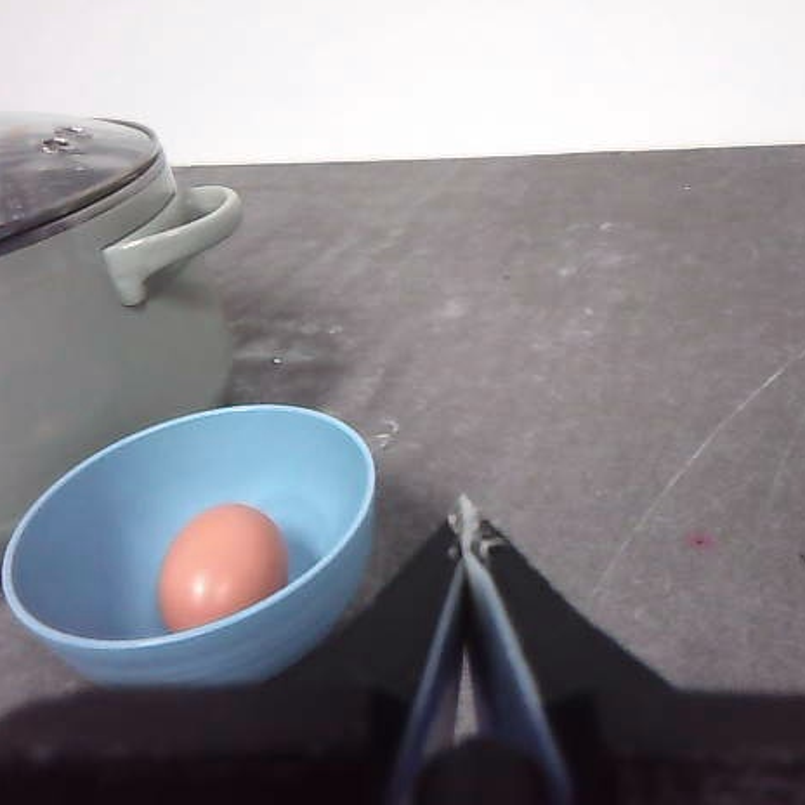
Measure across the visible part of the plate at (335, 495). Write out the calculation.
Actual size: about 11.7 cm
Edge pixels: (7, 544), (372, 544)
Apparent size = 372 - 7 = 365 px
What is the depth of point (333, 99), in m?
0.80
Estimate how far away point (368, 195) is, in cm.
71.6
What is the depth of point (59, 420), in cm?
29.4
